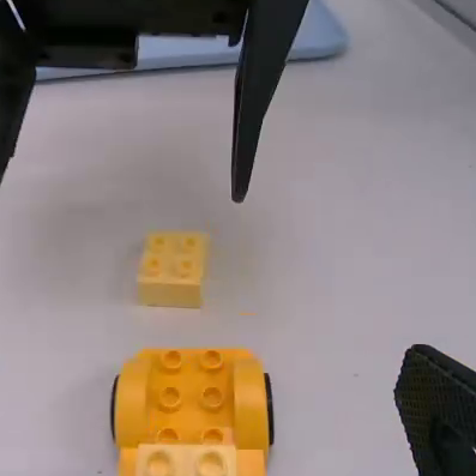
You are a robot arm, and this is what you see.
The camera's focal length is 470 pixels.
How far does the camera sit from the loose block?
23.3 cm

